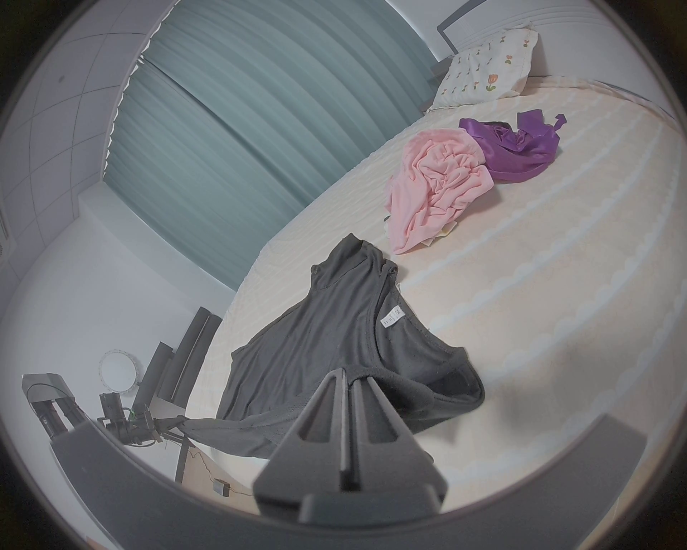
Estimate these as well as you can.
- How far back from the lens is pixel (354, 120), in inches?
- Close to 44.6 in.
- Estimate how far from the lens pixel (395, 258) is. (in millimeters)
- I'd say 316 mm.
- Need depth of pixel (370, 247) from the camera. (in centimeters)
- 34.8 cm from the camera.
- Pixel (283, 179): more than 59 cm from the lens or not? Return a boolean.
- true
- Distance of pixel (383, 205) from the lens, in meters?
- The depth is 0.469 m.
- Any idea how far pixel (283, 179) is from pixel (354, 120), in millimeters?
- My estimate is 751 mm.
